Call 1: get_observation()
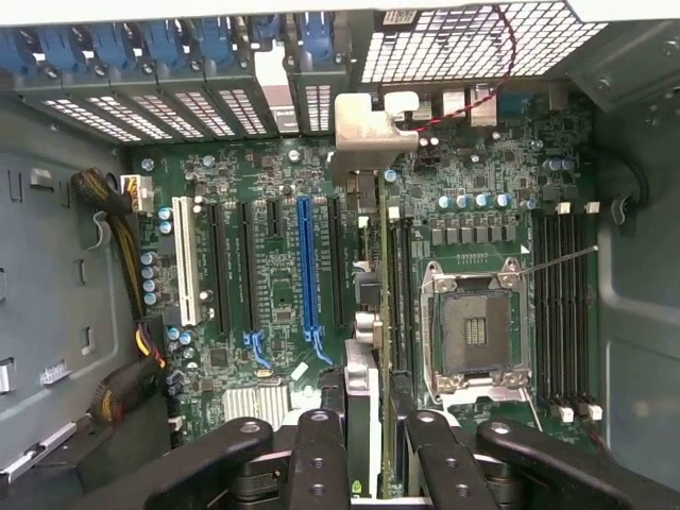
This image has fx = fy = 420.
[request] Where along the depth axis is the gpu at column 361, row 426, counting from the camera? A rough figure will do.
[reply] 13 centimeters
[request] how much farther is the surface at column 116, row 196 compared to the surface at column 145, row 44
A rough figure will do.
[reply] 5 centimeters
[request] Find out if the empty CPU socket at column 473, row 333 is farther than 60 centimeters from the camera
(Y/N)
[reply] N
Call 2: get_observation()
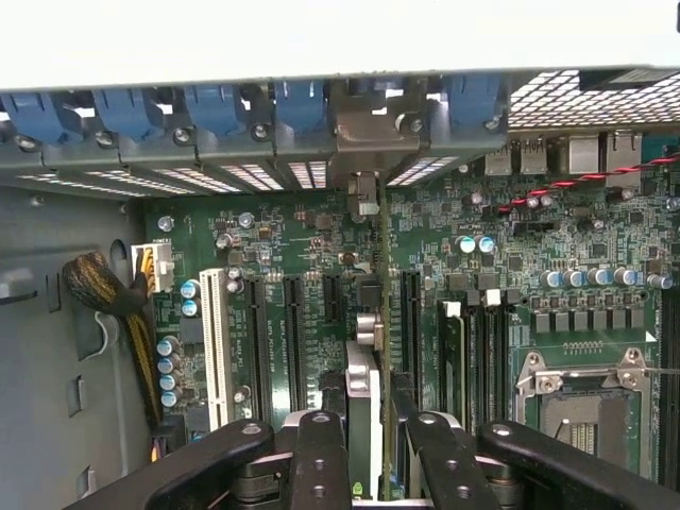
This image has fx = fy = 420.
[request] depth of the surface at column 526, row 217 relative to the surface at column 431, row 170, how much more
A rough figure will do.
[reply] 6 centimeters
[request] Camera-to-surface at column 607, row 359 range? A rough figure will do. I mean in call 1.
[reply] 29 centimeters
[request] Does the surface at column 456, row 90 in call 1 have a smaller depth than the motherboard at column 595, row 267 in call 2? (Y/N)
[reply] N
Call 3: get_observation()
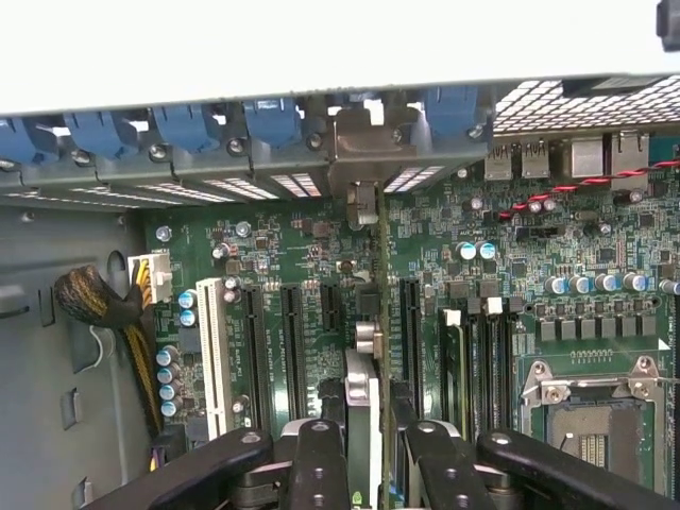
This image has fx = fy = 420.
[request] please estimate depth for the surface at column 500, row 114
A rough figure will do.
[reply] 15 centimeters
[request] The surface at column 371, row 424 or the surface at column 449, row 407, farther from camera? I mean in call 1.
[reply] the surface at column 449, row 407
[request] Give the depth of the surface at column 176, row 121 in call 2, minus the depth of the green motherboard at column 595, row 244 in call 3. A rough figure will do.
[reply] -11 centimeters
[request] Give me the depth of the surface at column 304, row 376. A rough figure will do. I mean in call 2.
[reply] 22 centimeters
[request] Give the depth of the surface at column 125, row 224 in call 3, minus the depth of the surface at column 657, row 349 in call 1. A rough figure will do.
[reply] -4 centimeters
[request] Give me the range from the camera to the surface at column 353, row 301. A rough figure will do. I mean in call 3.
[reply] 22 centimeters
